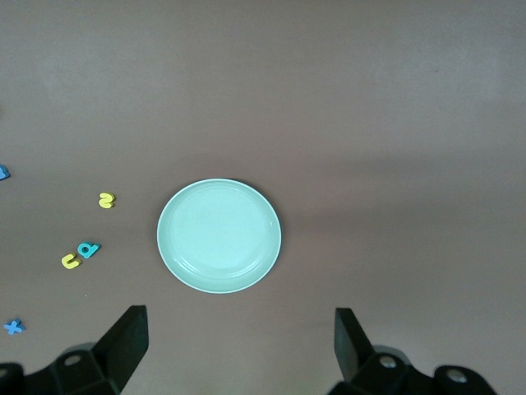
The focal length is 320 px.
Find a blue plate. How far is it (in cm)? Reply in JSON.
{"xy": [218, 228], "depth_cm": 52.8}
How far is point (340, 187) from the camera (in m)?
0.521
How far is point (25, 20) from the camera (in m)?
0.436
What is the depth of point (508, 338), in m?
0.619
